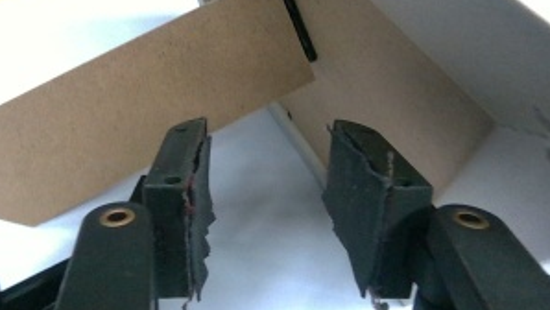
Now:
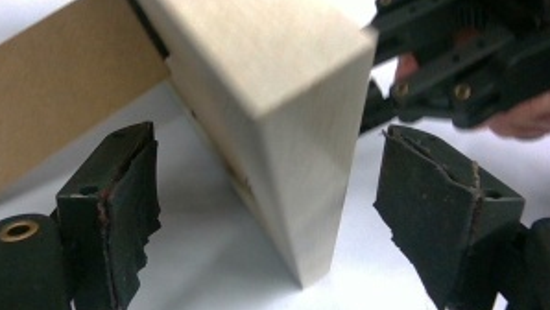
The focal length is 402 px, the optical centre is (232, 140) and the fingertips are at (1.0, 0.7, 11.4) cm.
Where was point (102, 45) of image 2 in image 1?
[246, 44]
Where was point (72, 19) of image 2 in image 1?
[218, 16]
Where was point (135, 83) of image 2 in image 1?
[274, 86]
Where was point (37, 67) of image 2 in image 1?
[171, 64]
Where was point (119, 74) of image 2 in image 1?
[258, 75]
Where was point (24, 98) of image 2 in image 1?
[151, 94]
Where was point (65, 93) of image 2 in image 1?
[194, 91]
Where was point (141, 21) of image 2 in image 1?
[293, 20]
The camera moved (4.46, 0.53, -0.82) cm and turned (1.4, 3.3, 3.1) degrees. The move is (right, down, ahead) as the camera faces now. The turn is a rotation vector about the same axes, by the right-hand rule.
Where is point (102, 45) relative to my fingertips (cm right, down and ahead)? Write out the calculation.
Same point in image 1: (246, 44)
Lens distortion: small
With the camera's turn undone = (246, 44) rotated by (-1.4, -3.3, -3.1) degrees = (218, 54)
Disparity in x = 218 - 102 = 116 px
Pixels from centre = 218 - 232 = -14 px
Depth = (focal length * move right - pixels from centre * move ahead) / disparity = (402 * 4.46 - (-14) * (-0.82)) / 116 = (1792.92 - 11.48) / 116 = 1781.44 / 116 = 15.4 cm
Right of the camera = (x - centre x) * depth / focal length = (102 - 232) * 15.4 / 402 = -5.0 cm
Down from the camera = (y - centre y) * depth / focal length = (45 - 140) * 15.4 / 402 = -3.6 cm
From the fingertips = (right, down, depth) - fingertips = (-5.0, -3.6, 15.4) - (1.0, 0.7, 11.4) = (-6.0, -4.3, 4.0) cm
Between the fingers? no
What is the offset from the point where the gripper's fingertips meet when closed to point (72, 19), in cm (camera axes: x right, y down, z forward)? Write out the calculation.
Same point in image 1: (218, 16)
Lens distortion: small
With the camera's turn undone = (218, 16) rotated by (-1.4, -3.3, -3.1) degrees = (189, 28)
Disparity in x = 189 - 72 = 117 px
Pixels from centre = 189 - 232 = -43 px
Depth = (focal length * move right - pixels from centre * move ahead) / disparity = (402 * 4.46 - (-43) * (-0.82)) / 117 = (1792.92 - 35.26) / 117 = 1757.66 / 117 = 15.0 cm
Right of the camera = (x - centre x) * depth / focal length = (72 - 232) * 15.0 / 402 = -6.0 cm
Down from the camera = (y - centre y) * depth / focal length = (19 - 140) * 15.0 / 402 = -4.5 cm
From the fingertips = (right, down, depth) - fingertips = (-6.0, -4.5, 15.0) - (1.0, 0.7, 11.4) = (-7.0, -5.2, 3.6) cm
Between the fingers? no
